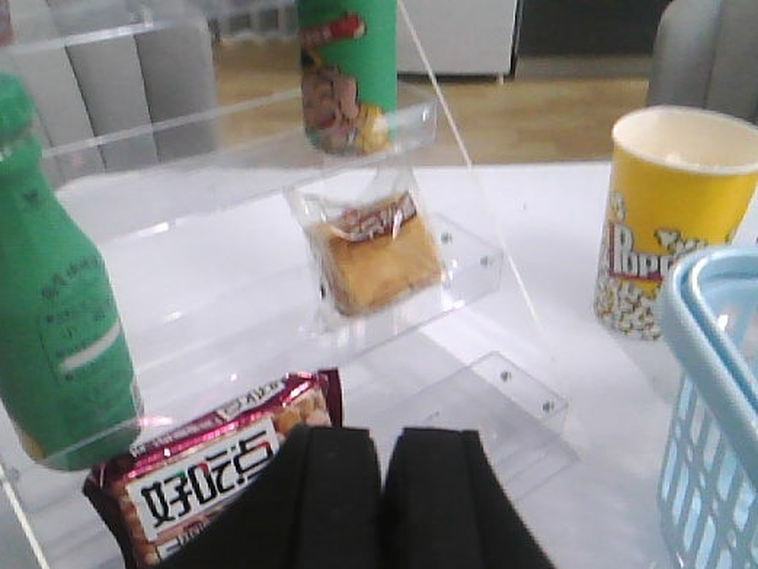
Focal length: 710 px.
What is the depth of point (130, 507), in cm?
35.1
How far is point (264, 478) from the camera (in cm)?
9.7
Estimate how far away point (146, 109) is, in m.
1.559
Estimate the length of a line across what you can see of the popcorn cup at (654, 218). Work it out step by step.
Physical size: about 19.6 cm
Endpoints: (601, 321), (710, 110)
Size in the image = sqrt((710 - 601)^2 + (321 - 110)^2) = 237 px
